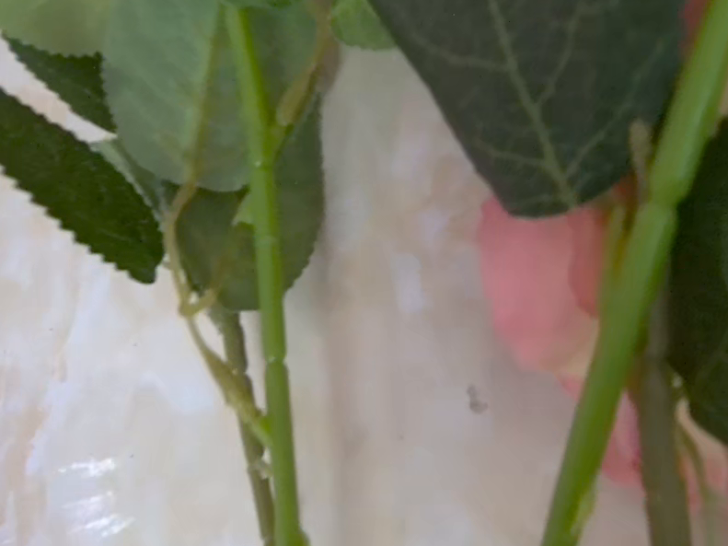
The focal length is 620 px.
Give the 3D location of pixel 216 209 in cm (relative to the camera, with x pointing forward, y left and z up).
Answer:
(14.4, 3.0, 1.3)

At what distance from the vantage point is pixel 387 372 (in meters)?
0.14

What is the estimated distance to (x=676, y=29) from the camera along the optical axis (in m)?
0.06

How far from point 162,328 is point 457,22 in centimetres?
13.3

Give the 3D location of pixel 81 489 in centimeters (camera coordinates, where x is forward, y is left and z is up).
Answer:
(20.1, 8.0, -6.0)

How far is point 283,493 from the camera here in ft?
0.44

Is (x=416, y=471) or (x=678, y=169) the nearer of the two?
(x=678, y=169)

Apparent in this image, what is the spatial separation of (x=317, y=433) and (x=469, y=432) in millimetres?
40

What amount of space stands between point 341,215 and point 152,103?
43mm

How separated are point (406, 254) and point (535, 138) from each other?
0.222 ft

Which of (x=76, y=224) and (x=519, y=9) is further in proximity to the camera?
(x=76, y=224)

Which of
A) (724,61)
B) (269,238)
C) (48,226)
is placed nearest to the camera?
(724,61)

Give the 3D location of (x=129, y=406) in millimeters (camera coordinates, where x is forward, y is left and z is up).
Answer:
(189, 63, -35)

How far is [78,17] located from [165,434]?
98 millimetres

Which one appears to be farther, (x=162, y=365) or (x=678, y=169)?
(x=162, y=365)

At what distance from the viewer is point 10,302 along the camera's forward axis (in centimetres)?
22.5

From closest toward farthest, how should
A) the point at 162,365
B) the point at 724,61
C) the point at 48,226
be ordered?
1. the point at 724,61
2. the point at 162,365
3. the point at 48,226

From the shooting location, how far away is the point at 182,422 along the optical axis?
0.579 feet

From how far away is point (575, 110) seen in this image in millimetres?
68

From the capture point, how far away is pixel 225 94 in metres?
0.13

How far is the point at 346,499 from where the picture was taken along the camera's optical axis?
14.4 cm

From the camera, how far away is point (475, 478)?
0.12m
